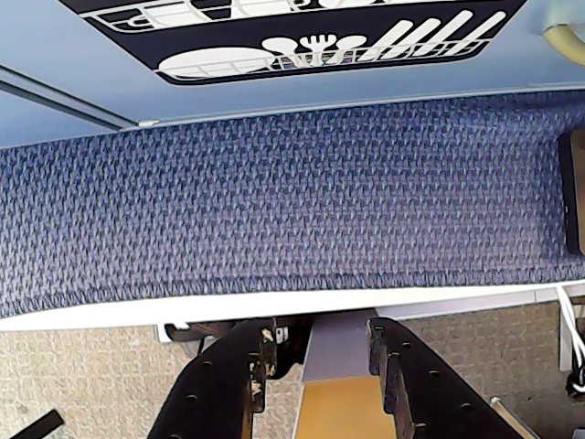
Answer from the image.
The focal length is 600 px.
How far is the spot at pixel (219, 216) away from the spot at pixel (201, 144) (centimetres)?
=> 4.0
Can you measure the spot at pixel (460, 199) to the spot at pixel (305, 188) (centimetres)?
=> 8.4
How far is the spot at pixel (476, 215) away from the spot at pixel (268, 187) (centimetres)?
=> 11.4
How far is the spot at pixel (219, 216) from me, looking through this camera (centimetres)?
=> 32.4
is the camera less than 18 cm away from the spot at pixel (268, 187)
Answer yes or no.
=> no
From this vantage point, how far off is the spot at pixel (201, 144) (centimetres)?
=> 32.2
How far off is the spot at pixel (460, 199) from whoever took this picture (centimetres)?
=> 32.2
